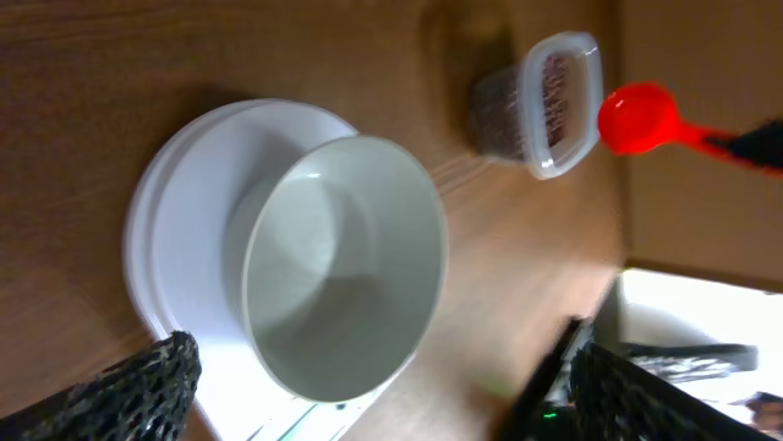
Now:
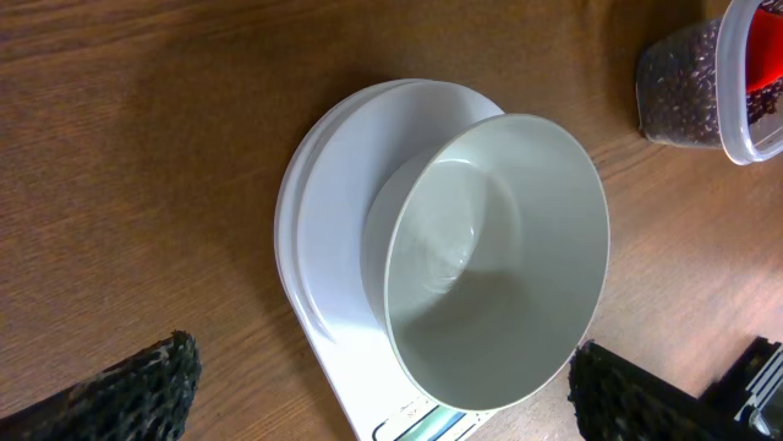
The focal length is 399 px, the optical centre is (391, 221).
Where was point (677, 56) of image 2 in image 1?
[497, 91]
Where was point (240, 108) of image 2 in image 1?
[79, 121]
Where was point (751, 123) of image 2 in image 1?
[551, 146]
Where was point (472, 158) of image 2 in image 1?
[328, 174]
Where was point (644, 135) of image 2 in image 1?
[479, 153]
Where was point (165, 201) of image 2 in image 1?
out of view
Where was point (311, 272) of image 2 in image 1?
[168, 289]
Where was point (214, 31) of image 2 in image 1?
[43, 37]
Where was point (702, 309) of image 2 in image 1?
[532, 297]
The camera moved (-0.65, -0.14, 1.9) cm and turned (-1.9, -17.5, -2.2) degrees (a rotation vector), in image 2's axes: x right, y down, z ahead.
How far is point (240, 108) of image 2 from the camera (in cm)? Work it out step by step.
Same point in image 1: (79, 121)
Lens distortion: small
With the camera's turn undone = (79, 121) rotated by (1.9, 17.5, 2.2) degrees = (243, 116)
Shift in y = 116 − 108 = 8 px, too small to triangulate
Depth ≈ 18.2 cm
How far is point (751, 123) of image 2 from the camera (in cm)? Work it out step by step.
Same point in image 1: (551, 146)
Lens distortion: small
With the camera's turn undone = (551, 146) rotated by (1.9, 17.5, 2.2) degrees = (724, 126)
Shift in x = 724 − 751 = -27 px
Pixels from centre = 724 − 391 = 333 px
Depth = (focal length × move right − pixels from centre × move ahead) / shift = (399 × (-0.65) − 333 × 1.9) / (-27) = (-259.35 − 632.7) / (-27) = -892.05 / (-27) = 33.0 cm
